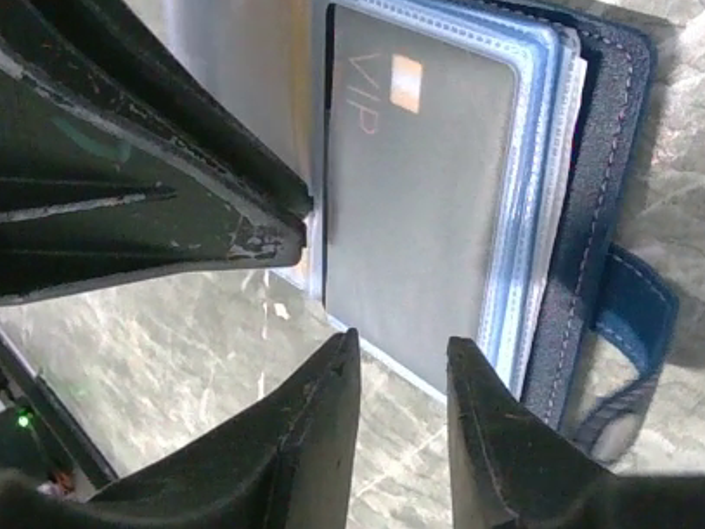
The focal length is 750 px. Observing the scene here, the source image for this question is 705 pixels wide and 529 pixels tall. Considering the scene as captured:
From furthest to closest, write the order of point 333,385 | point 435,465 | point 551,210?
point 435,465, point 551,210, point 333,385

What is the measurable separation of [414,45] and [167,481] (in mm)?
113

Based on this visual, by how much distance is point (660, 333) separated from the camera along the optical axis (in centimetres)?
14.4

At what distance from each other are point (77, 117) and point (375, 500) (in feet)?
0.527

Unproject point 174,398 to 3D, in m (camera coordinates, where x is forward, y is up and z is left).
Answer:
(0.370, -0.064, 0.084)

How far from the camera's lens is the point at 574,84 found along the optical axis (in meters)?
0.132

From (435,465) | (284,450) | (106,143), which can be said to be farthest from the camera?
(435,465)

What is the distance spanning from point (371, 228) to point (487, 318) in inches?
1.52

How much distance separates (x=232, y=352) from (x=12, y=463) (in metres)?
0.321

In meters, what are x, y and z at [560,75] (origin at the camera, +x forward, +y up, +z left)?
(0.133, 0.034, -0.038)

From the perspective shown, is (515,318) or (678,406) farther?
(515,318)

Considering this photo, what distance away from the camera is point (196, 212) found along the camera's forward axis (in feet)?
0.596

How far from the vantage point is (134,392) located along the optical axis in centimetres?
41.4

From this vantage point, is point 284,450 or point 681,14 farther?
point 681,14

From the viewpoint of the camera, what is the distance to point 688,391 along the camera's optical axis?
0.478 ft

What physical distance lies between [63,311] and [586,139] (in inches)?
15.16

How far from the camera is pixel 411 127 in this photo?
17.0cm

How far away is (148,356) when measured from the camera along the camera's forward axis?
376mm

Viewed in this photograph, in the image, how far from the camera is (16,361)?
1.920 feet

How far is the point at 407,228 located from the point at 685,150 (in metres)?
0.072

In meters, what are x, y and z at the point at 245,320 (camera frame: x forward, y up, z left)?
(0.284, -0.020, 0.039)

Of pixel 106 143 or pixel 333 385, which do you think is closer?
pixel 333 385

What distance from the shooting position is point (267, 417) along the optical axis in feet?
0.328
